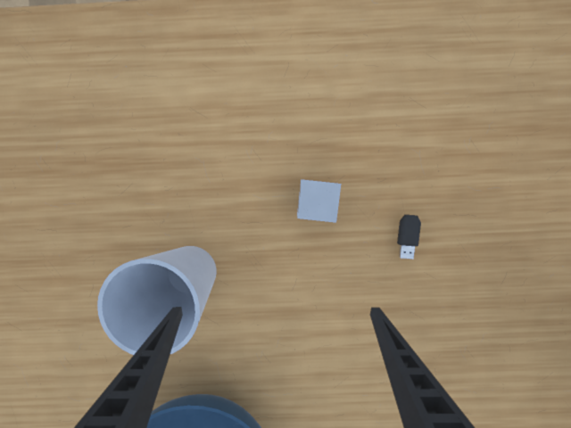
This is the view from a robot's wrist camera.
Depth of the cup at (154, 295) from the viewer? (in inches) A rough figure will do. 11
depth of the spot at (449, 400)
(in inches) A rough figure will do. 4
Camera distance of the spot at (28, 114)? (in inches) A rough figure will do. 11
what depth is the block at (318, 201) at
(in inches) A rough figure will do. 10
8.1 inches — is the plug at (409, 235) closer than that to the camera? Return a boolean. false
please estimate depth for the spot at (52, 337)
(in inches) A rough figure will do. 12
